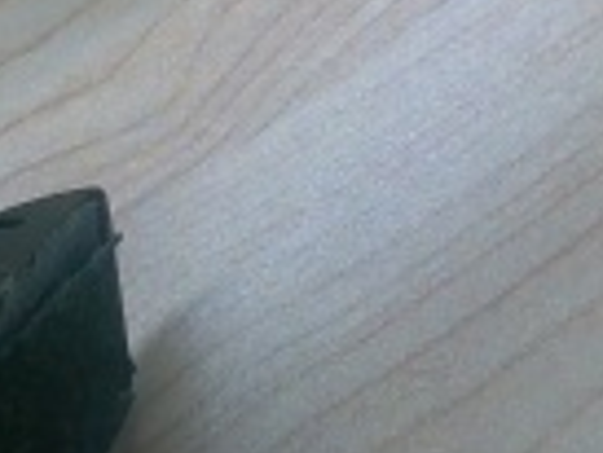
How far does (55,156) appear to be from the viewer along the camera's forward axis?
0.390 feet

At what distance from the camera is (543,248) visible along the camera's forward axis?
0.346ft

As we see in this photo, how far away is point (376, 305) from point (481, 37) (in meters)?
0.038

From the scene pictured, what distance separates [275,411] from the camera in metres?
0.102

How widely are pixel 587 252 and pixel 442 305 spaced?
0.018m

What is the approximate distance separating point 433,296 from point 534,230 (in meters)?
0.014

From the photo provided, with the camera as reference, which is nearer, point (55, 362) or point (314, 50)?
point (55, 362)

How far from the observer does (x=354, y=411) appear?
10.0cm

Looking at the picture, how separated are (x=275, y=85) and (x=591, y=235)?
43mm

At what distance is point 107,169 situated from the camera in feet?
0.385

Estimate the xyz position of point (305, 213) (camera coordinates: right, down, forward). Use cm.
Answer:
(0.1, -0.1, 11.1)

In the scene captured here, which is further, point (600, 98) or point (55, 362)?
point (600, 98)

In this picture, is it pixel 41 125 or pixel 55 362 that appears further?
pixel 41 125

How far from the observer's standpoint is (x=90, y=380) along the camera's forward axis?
86 millimetres

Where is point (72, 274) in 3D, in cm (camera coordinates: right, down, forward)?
(-1.9, 0.4, 8.5)

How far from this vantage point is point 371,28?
0.399ft

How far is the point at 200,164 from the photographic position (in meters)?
0.116

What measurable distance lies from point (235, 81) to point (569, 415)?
5.7 cm

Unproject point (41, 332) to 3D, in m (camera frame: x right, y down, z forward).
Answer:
(-0.020, 0.008, 0.078)

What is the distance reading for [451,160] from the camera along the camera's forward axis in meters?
0.112

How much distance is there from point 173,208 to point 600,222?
49 millimetres
